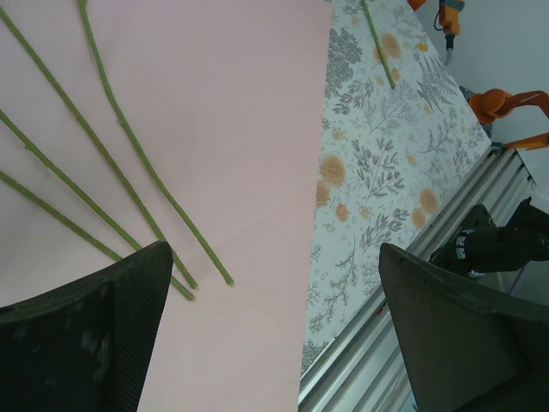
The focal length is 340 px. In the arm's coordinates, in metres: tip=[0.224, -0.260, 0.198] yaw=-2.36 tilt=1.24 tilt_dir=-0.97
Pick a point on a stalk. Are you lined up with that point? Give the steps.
Stalk: pixel (18, 34)
Going straight down, the gripper lands at: (180, 283)
Error right in the picture ~ -0.161 m
Error up in the picture ~ 0.200 m
Picture right, in the arm's axes = (cos(yaw), sin(yaw)) = (cos(-2.36), sin(-2.36)) = (-0.710, -0.704)
Picture up, in the arm's axes = (-sin(yaw), cos(yaw)) = (0.704, -0.710)
Move = error right * picture right + error up * picture up = -0.161 * (-0.710, -0.704) + 0.200 * (0.704, -0.710) = (0.255, -0.029) m
New position = tip + move = (0.224, -0.260) + (0.255, -0.029) = (0.479, -0.289) m
Distance to move = sqrt(0.255**2 + (-0.029)**2) = 0.257 m
Lined up (within 0.02 m)? 0.257 >= 0.02, so no
